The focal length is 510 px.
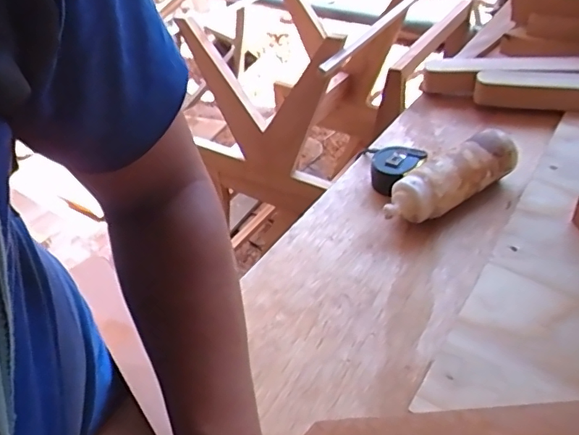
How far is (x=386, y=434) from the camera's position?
37.8 cm

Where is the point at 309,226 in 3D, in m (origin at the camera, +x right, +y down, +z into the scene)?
(0.026, 0.012, 0.653)

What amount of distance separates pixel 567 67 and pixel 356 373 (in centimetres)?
61.9

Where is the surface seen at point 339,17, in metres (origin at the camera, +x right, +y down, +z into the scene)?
(0.150, -0.598, 1.514)

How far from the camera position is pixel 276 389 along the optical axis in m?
0.480

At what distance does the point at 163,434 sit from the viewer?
40.7 cm

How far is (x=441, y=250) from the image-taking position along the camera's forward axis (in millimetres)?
595

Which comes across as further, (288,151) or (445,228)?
(288,151)

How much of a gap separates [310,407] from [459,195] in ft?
1.026

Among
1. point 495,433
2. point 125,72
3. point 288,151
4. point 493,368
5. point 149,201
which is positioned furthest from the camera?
point 288,151

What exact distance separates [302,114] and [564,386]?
90.7 centimetres

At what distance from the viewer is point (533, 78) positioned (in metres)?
0.817

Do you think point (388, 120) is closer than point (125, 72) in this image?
No

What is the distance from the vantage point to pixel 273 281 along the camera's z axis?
1.901 feet

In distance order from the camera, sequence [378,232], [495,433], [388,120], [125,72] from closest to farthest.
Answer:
[125,72] < [495,433] < [378,232] < [388,120]

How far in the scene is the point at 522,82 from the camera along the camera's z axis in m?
0.823

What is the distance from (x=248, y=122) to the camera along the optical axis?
1.303m

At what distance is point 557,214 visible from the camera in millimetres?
594

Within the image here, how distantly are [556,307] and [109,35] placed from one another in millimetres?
468

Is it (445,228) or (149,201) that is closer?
(149,201)

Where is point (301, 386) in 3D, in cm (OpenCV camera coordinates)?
(1.1, 15.8, 47.7)

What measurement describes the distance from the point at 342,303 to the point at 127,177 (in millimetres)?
302

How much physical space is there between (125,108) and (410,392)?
345mm
